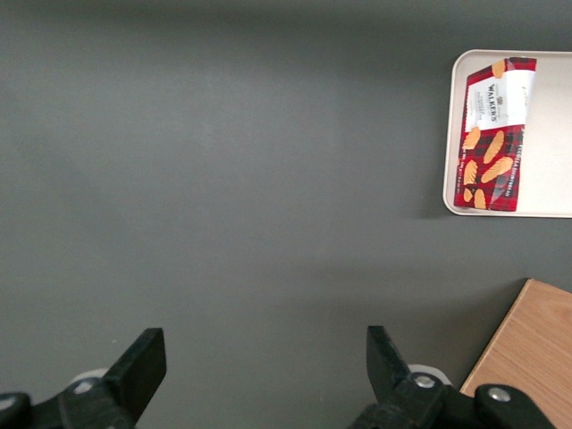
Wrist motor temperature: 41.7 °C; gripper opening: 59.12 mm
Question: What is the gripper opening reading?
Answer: The gripper opening reads 59.12 mm.

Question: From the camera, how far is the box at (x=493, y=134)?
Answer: Its depth is about 50.9 centimeters.

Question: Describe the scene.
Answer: A grey surface has a cream tray at the upper right, with a red tartan Walkers shortbread packet in it. Part of a wooden item shows at the lower right. Two black gripper fingers reach in from the bottom edge.

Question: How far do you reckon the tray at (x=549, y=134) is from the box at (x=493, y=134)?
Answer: Roughly 14.4 centimeters in a straight line.

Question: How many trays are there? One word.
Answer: One

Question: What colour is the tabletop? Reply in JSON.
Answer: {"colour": "grey"}

